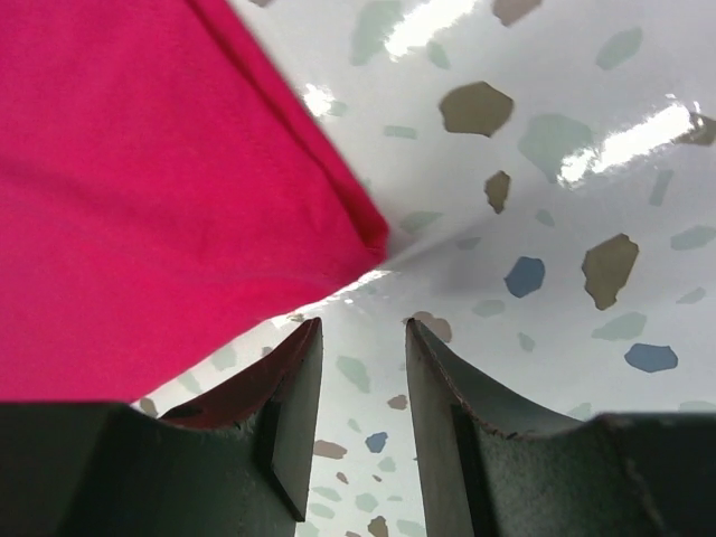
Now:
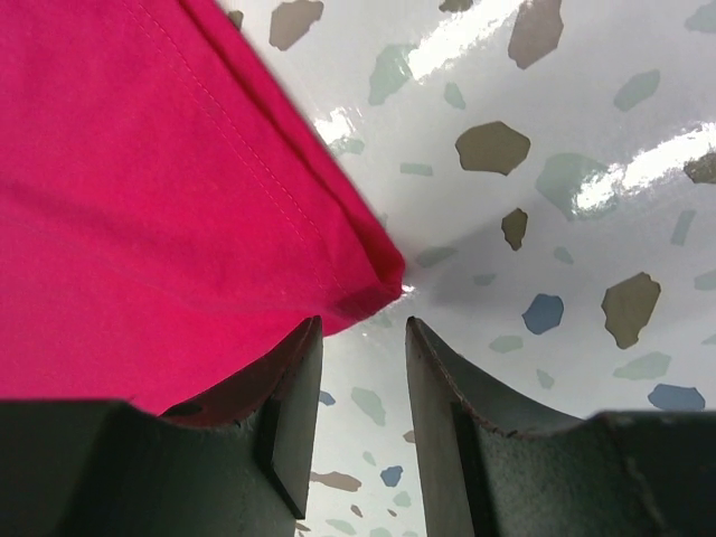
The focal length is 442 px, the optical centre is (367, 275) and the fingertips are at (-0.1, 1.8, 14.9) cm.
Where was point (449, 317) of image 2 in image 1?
[433, 282]
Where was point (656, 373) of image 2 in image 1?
[632, 332]
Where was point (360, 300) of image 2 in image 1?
[343, 266]
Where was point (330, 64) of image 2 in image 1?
[311, 21]
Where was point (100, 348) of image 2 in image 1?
[77, 321]
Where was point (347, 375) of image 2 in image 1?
[331, 343]
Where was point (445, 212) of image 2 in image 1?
[429, 175]
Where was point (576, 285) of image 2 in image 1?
[557, 248]
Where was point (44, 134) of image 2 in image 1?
[12, 98]
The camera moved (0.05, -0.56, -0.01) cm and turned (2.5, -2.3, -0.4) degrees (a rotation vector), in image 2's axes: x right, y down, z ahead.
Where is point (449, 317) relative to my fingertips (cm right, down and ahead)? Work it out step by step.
In image 1: (433, 282)
Lens distortion: small
Corrected for the turn = (433, 282) rotated by (-2.5, 2.3, 0.4) degrees = (451, 302)
Shift in y = 302 − 317 = -15 px
Pixels from centre = 302 − 275 = 27 px
Depth = (focal length × move down − pixels from centre × move ahead) / shift = (442 × (-0.56) − 27 × (-0.01)) / (-15) = (-247.52 − (-0.27)) / (-15) = -247.25 / (-15) = 16.5 cm
Right of the camera = (x − centre x) × depth / focal length = (449 − 367) × 16.5 / 442 = 3.1 cm
Down from the camera = (y − centre y) × depth / focal length = (317 − 275) × 16.5 / 442 = 1.6 cm
Offset = (right, down, depth) − fingertips = (3.1, 1.6, 16.5) − (-0.1, 1.8, 14.9) = (3.2, -0.2, 1.6) cm
Would the fingertips close on that exact spot? maybe
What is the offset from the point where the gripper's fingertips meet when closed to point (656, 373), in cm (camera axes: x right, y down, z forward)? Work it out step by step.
In image 1: (632, 332)
Lens distortion: small
Corrected for the turn = (632, 332) rotated by (-2.5, 2.3, 0.4) degrees = (658, 355)
Shift in y = 355 − 373 = -18 px
Pixels from centre = 355 − 275 = 80 px
Depth = (focal length × move down − pixels from centre × move ahead) / shift = (442 × (-0.56) − 80 × (-0.01)) / (-18) = (-247.52 − (-0.8)) / (-18) = -246.72 / (-18) = 13.7 cm
Right of the camera ≈ 9.1 cm
Down from the camera ≈ 3.1 cm
Offset = (right, down, depth) − fingertips = (9.1, 3.1, 13.7) − (-0.1, 1.8, 14.9) = (9.2, 1.3, -1.2) cm
Would the fingertips close on that exact spot? no
